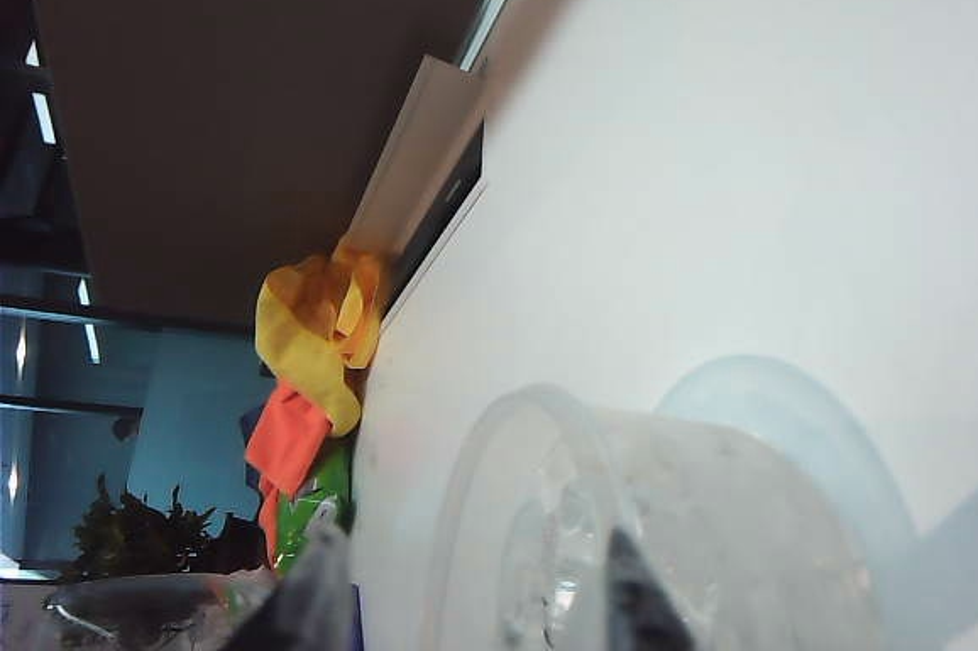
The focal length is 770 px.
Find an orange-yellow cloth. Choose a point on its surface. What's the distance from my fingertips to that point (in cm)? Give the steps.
Where the fingertips would meet: at (479, 542), depth ≈ 9.6 cm
Orange-yellow cloth: at (317, 308), depth ≈ 92.6 cm
Ahead = object depth - fingertip depth = 92.6 - 9.6 = 83.0 cm
Right of the fingertips ≈ -27.2 cm
Down from the fingertips ≈ 4.2 cm
Distance = √(ahead² + right² + down²) = √(83.0² + (-27.2)² + 4.2²) = 87.4 cm
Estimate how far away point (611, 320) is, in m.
0.351
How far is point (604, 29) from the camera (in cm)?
41.9
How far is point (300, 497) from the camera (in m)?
0.825
